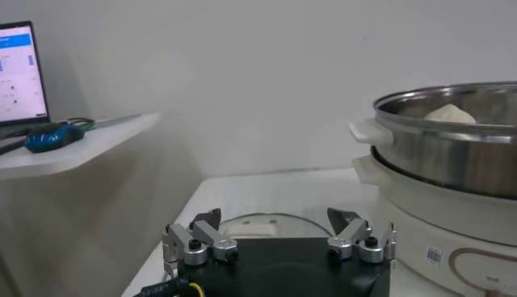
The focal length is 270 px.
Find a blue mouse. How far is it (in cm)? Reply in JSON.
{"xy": [54, 135], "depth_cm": 41.0}
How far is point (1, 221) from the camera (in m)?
0.93
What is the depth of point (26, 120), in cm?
64.6
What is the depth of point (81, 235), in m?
0.91
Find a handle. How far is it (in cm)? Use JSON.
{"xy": [370, 133], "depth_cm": 35.2}
